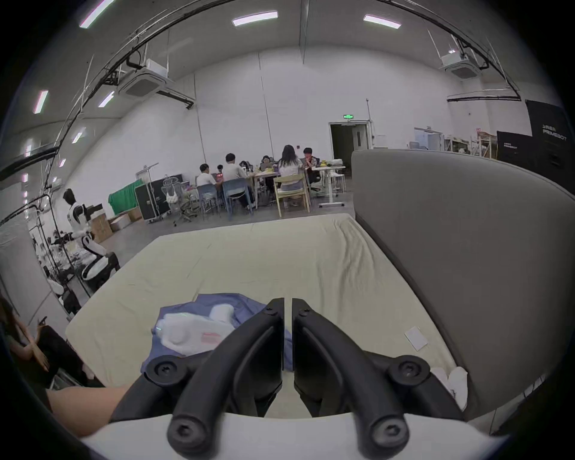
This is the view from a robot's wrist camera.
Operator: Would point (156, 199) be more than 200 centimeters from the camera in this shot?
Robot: Yes
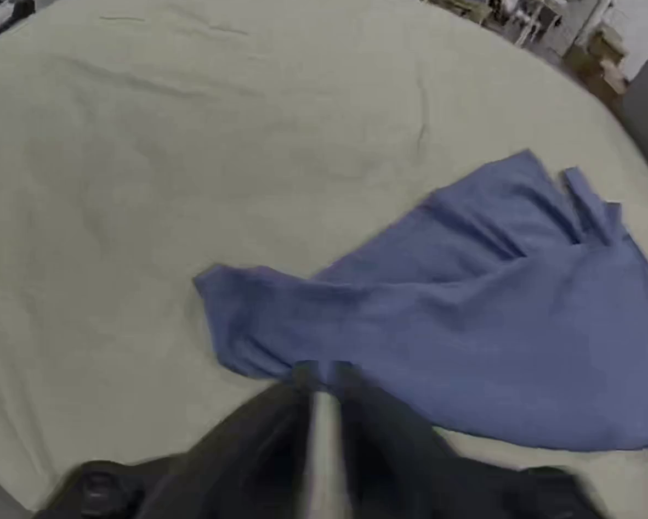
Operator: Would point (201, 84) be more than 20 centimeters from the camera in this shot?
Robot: Yes
